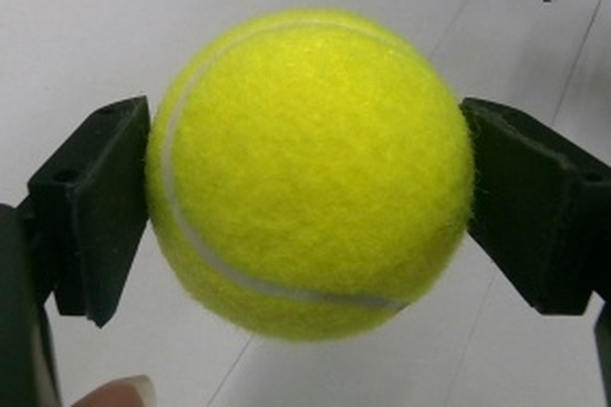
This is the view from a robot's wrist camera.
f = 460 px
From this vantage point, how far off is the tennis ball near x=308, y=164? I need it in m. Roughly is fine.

0.08 metres

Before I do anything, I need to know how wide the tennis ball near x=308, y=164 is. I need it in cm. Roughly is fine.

7 centimetres

